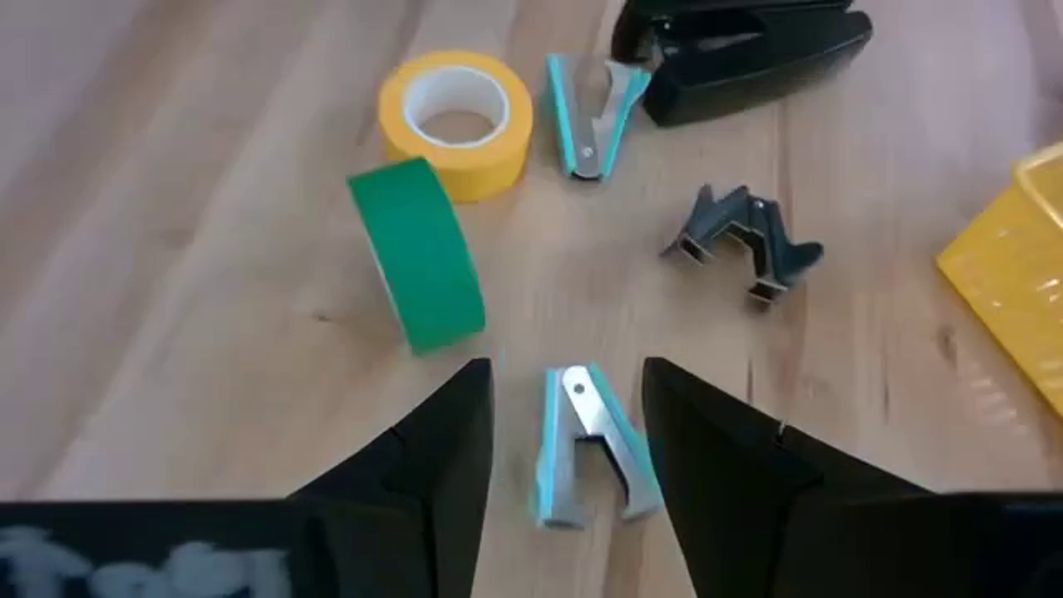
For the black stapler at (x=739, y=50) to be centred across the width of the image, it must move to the left.
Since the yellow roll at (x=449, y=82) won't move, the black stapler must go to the left in the image to meet it.
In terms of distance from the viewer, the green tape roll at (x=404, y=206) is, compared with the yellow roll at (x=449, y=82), closer.
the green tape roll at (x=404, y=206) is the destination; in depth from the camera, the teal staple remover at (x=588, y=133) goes closer
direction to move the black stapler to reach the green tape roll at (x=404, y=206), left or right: left
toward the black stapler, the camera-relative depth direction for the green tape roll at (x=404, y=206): farther
